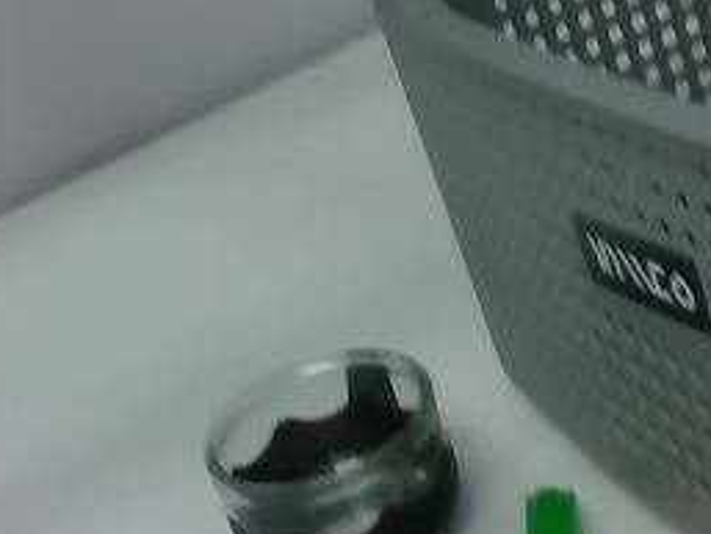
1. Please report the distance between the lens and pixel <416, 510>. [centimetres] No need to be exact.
51 centimetres
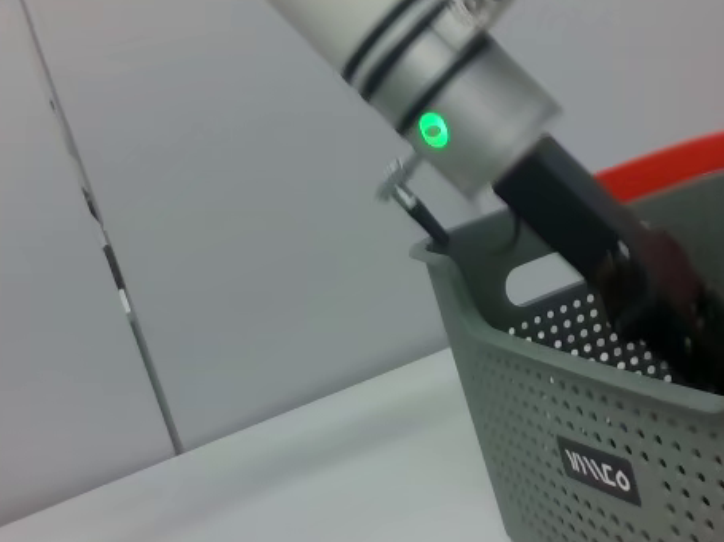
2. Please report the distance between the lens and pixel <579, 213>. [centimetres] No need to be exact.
49 centimetres
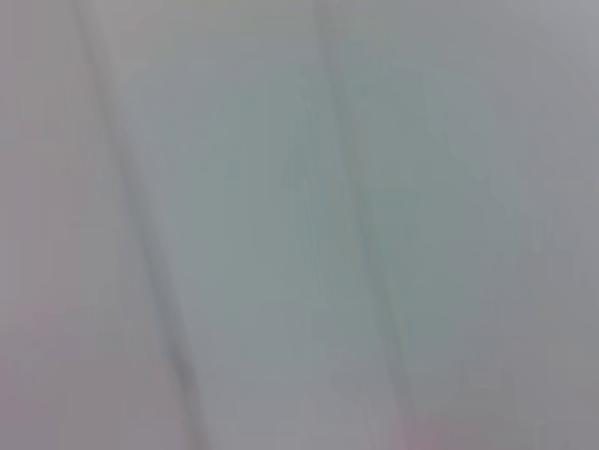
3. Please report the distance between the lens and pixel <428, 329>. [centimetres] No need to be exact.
44 centimetres
